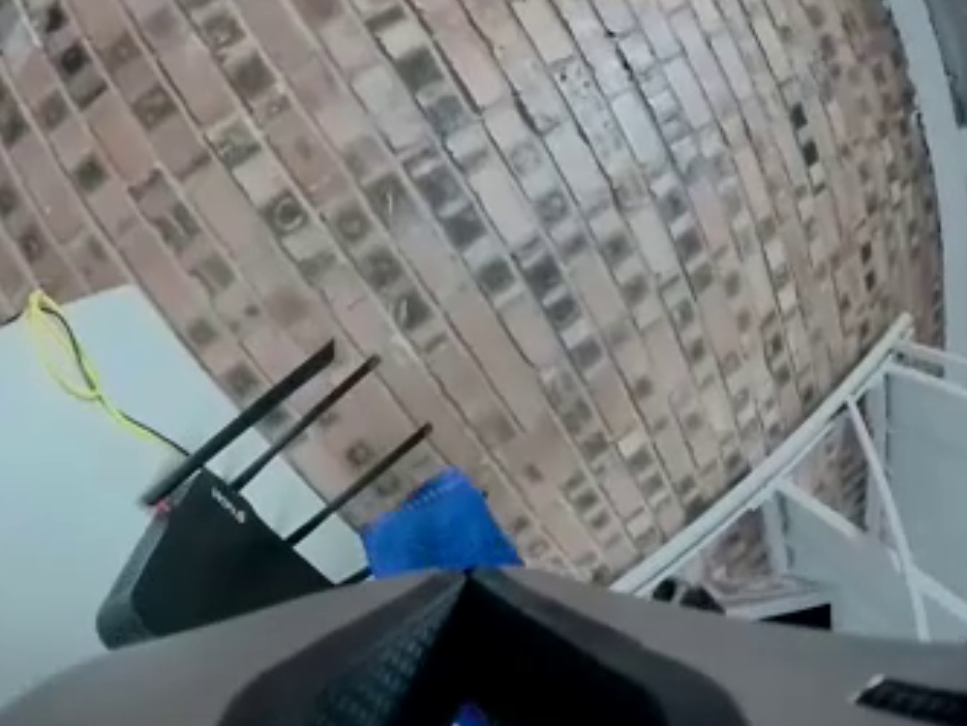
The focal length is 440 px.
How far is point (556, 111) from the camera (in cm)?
58.2
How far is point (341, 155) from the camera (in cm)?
53.1
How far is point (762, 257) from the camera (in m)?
0.74
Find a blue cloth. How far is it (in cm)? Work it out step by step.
Position in the image: (442, 527)
Opposite edges: (365, 528), (493, 517)
Span in pixels = √((493 - 365)² + (528 - 517)²) = 128 px
Real span ≈ 6.4 cm
Depth = focal length × real span / span in pixels = 440 × 6.4 / 128 = 22.0 cm
